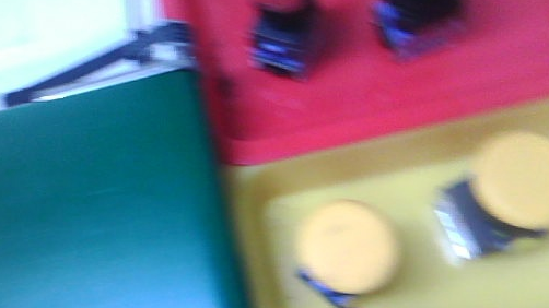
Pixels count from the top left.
By my estimate, the yellow button at (348, 248) is 21.8 centimetres from the camera.
The yellow button at (348, 248) is roughly 4.1 centimetres across.
Measured in 3D, the distance from the red tray at (360, 95) to the yellow button at (348, 248) is 12.9 centimetres.
